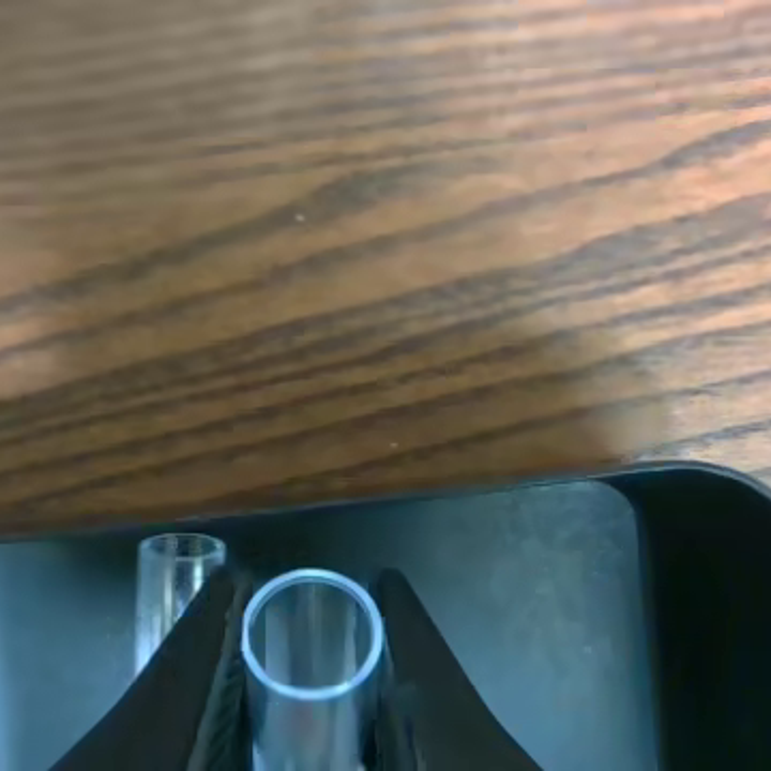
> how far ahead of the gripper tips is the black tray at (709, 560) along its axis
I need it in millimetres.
27
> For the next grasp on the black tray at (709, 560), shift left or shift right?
right
